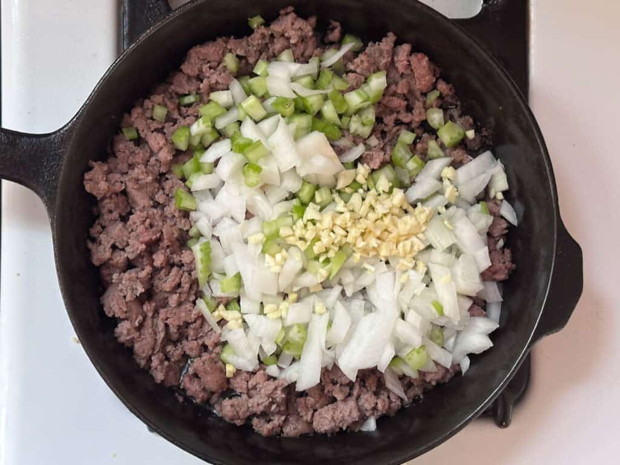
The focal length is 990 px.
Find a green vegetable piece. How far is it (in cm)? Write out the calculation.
Position in the image: (203, 261)
Endpoints: (201, 242), (203, 285)
Size in pixels = sqrt((203 - 201)**2 + (285 - 242)**2) = 43 px
Real size ~ 2.6 cm
Distance from the camera = focal length * real size / size in pixels = 990 * 2.6 / 43 = 59.9 cm
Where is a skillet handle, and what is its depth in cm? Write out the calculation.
Position in the image: (561, 286)
Endpoints: (533, 344), (561, 220)
Size in pixels = sqrt((561 - 533)**2 + (344 - 220)**2) = 127 px
Real size ~ 7.6 cm
Distance from the camera = focal length * real size / size in pixels = 990 * 7.6 / 127 = 59.2 cm
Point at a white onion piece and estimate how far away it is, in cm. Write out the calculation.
Position in the image: (312, 353)
Endpoints: (304, 390), (320, 315)
Size in pixels = sqrt((320 - 304)**2 + (390 - 315)**2) = 77 px
Real size ~ 4.6 cm
Distance from the camera = focal length * real size / size in pixels = 990 * 4.6 / 77 = 59.1 cm
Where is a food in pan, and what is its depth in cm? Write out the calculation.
Position in the image: (301, 227)
Endpoints: (84, 181), (509, 274)
Size in pixels = sqrt((509 - 84)**2 + (274 - 181)**2) = 435 px
Real size ~ 26.4 cm
Distance from the camera = focal length * real size / size in pixels = 990 * 26.4 / 435 = 60.1 cm
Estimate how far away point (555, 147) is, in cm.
64.2
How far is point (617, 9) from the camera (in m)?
0.649
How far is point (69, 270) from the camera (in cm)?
57.2
